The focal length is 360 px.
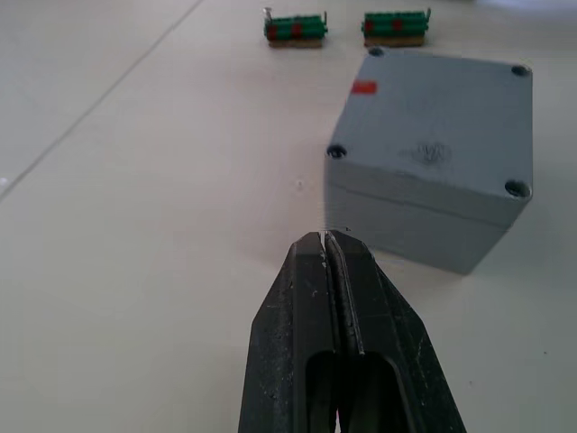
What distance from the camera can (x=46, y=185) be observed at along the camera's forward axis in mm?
220

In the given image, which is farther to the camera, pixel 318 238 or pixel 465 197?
pixel 465 197

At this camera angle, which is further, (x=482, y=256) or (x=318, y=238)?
(x=482, y=256)

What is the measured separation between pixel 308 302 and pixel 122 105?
0.817 ft

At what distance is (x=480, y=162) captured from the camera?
0.397ft

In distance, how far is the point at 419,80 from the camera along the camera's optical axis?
151mm

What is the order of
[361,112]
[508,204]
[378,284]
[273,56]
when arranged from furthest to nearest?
[273,56] → [361,112] → [508,204] → [378,284]

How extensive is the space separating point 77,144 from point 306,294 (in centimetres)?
23.4

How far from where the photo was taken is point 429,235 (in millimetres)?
146

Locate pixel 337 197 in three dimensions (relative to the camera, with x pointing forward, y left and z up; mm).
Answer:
(147, -21, 7)

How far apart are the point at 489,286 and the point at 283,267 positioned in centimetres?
12.4

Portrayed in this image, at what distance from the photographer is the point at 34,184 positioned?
222 millimetres

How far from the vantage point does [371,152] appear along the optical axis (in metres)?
0.13

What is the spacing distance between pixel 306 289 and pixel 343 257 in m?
0.01

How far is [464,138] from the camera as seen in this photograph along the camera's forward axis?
128 millimetres

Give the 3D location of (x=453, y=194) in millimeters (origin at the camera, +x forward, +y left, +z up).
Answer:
(122, -57, 7)

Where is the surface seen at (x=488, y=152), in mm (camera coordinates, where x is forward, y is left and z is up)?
(124, -71, 22)

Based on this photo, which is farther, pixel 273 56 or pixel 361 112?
pixel 273 56

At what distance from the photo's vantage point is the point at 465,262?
152 millimetres

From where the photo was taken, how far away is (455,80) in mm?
149

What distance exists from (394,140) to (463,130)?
0.086 ft

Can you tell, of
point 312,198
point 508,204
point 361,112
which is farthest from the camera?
point 312,198

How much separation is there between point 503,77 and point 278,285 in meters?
0.14
